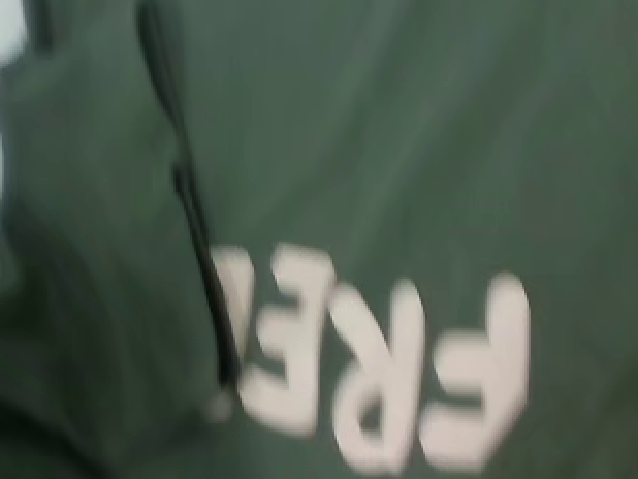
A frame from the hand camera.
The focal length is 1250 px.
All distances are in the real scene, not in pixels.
- What is the Euclidean distance between the point at [475, 426] and the point at [550, 374]?
- 26 mm
- Order the point at [147, 290] and the point at [475, 426] by distance to the camera: which is closest?
- the point at [475, 426]
- Can you tell how far the point at [310, 38] is from the camera?
- 415 mm
